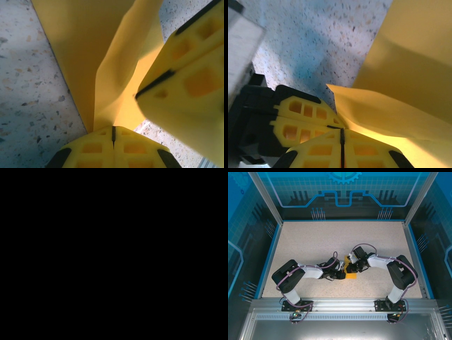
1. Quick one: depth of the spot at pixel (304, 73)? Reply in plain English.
152mm.
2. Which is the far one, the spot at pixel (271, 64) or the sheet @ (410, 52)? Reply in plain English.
Farther: the spot at pixel (271, 64)
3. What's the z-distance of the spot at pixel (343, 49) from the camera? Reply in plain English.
It's roughly 113mm from the lens.
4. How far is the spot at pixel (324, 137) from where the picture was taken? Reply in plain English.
76mm.
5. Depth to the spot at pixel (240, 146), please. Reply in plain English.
Roughly 78mm from the viewpoint.
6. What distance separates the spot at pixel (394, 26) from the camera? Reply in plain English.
That's 85mm.
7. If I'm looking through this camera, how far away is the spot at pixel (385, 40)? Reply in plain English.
That's 90mm.
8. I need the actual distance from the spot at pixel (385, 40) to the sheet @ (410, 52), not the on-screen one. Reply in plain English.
roughly 17mm
